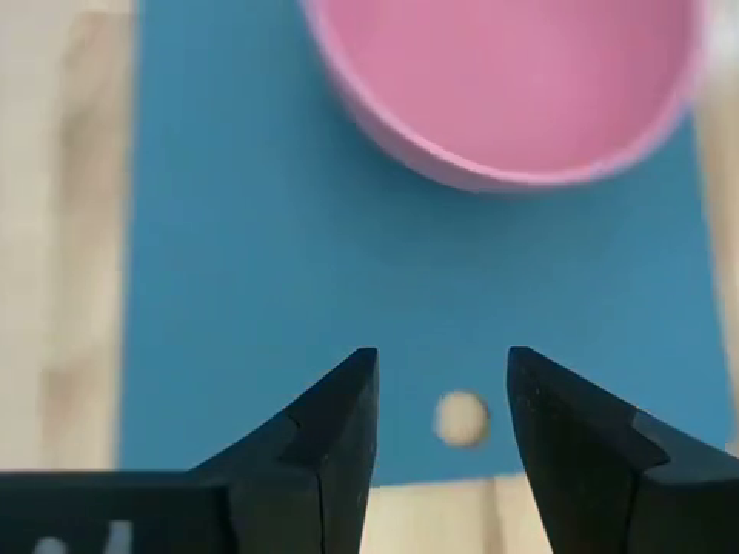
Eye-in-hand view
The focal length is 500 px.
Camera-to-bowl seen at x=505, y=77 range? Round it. 23 cm
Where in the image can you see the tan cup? Can't see any tan cup
